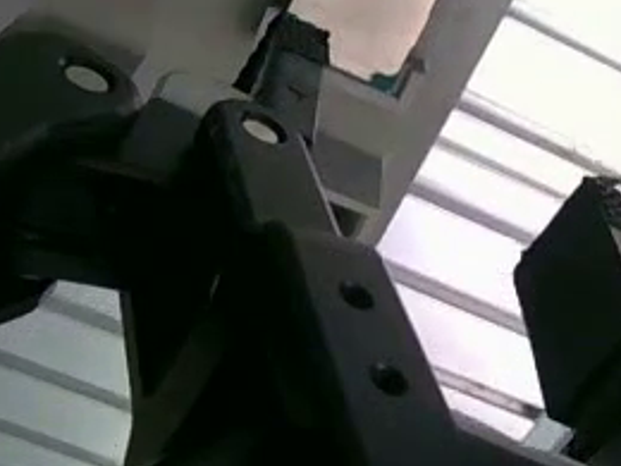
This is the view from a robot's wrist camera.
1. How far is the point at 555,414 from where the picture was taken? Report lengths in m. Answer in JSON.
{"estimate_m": 0.131}
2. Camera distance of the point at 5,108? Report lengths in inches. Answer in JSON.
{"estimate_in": 3.9}
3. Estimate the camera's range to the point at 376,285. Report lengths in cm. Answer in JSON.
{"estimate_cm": 9.2}
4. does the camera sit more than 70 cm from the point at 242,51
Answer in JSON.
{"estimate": false}
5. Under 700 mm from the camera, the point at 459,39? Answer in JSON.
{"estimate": true}
